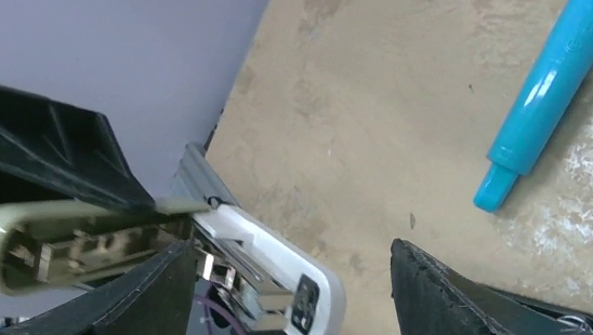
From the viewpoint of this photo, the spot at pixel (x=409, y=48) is 471 millimeters away.
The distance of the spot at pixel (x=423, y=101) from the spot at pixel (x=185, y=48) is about 443 millimeters.
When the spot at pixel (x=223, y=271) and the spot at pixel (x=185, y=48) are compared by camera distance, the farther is the spot at pixel (x=185, y=48).
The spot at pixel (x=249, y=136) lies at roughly 687 millimeters from the camera.
